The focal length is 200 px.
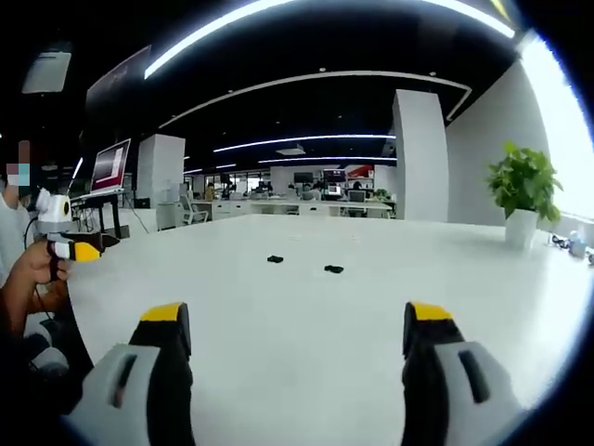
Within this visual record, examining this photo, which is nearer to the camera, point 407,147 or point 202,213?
point 407,147

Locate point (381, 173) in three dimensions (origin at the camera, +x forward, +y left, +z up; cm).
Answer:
(444.7, -215.5, 118.0)

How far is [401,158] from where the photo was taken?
2.28 m

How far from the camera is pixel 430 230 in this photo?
64.7cm

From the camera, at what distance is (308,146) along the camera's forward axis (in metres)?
4.79

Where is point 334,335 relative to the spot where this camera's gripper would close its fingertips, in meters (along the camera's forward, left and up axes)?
(0.034, -0.026, -0.056)

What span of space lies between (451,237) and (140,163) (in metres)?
5.96

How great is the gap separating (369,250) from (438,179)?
2.33 m

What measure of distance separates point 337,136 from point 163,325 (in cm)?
463.5

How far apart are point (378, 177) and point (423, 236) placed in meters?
4.36

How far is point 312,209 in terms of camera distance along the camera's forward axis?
2.45 m

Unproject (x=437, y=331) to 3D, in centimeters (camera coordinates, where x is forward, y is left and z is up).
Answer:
(5.9, -6.4, -5.0)

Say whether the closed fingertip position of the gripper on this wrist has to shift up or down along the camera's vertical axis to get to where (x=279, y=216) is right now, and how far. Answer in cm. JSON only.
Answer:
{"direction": "up", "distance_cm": 8.1}

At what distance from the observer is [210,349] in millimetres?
133

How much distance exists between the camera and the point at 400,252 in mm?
412

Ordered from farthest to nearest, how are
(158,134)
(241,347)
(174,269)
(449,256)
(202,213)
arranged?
(158,134)
(202,213)
(449,256)
(174,269)
(241,347)

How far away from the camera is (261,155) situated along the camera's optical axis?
460.0 centimetres

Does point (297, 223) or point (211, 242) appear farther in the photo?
point (297, 223)

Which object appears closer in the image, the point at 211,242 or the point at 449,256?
the point at 449,256

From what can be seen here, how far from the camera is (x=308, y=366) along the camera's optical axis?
123 millimetres

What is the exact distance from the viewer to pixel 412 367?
5.0 centimetres

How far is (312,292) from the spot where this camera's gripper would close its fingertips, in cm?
13.5

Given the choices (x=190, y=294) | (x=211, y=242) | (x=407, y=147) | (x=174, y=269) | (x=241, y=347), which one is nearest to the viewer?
(x=241, y=347)

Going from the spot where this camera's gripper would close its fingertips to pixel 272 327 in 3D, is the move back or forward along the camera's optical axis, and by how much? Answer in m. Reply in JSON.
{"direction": "forward", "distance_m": 0.050}

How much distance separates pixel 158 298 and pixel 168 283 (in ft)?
0.16

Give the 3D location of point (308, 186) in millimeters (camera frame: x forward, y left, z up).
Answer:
(4527, -296, 800)

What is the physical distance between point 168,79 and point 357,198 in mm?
4139
